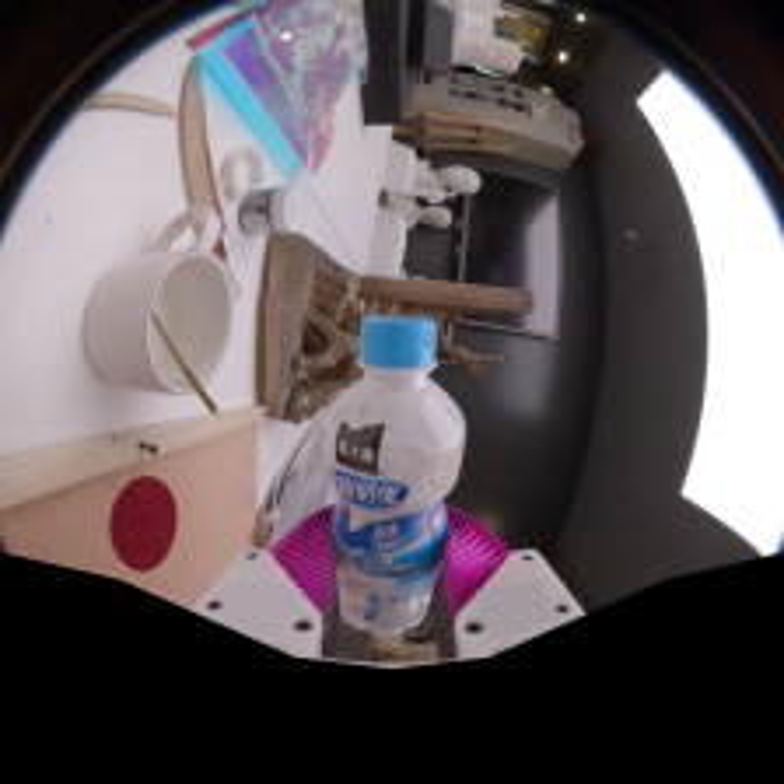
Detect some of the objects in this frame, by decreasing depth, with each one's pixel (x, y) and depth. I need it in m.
1. black television: [512, 225], 2.191 m
2. white figurine: [411, 211], 2.136 m
3. white figurine: [449, 183], 1.974 m
4. brown wooden sculpture: [313, 309], 0.450 m
5. white tape roll: [250, 155], 0.222 m

